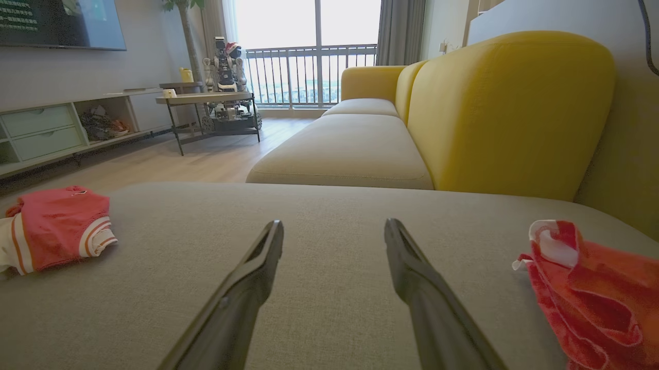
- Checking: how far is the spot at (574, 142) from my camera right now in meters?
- Looks like 0.491 meters.
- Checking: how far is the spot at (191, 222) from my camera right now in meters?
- Looks like 0.386 meters.
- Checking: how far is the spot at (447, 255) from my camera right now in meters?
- Looks like 0.305 meters.
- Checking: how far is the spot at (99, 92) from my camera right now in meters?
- Looks like 2.079 meters.
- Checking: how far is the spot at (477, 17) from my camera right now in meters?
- Looks like 1.390 meters.
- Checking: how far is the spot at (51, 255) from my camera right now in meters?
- Looks like 0.285 meters.
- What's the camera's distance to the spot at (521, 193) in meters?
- Roughly 0.557 meters from the viewpoint.
